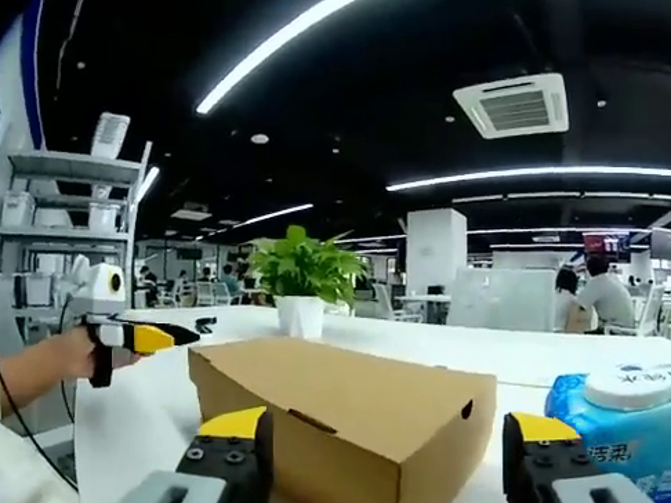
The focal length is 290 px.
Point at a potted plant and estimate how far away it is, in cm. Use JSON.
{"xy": [307, 272], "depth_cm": 79.3}
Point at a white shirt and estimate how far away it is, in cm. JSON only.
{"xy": [605, 293], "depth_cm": 190.3}
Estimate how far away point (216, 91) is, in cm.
180.2
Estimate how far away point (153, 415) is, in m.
0.258
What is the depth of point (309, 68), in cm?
189.9
